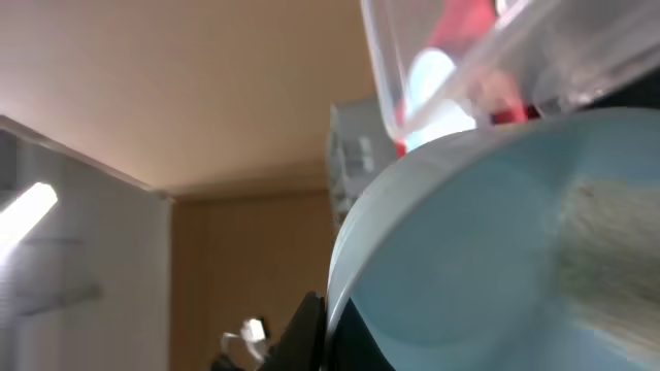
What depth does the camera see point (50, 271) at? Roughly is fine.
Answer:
196 centimetres
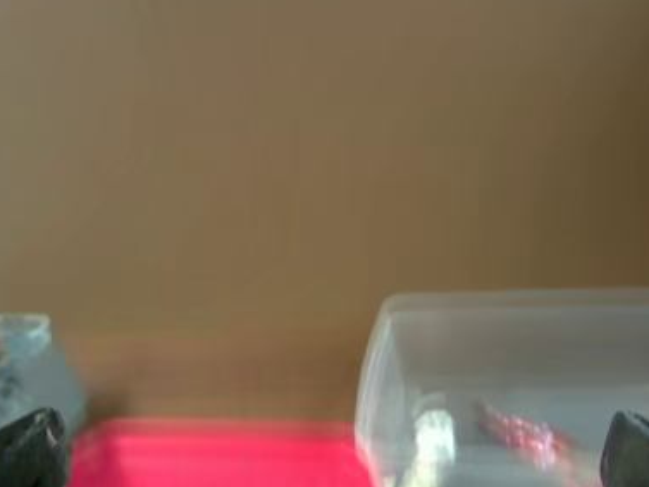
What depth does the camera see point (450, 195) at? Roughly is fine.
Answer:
60 centimetres
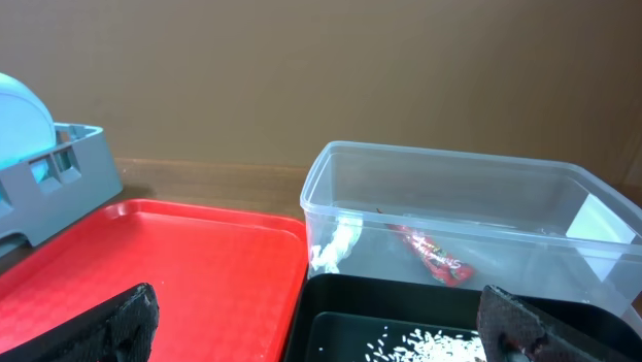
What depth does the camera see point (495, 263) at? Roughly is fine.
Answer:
29 centimetres
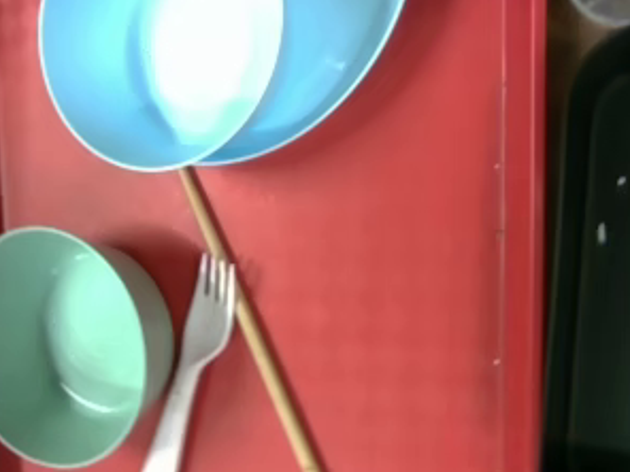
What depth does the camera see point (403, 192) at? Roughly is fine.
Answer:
31 centimetres
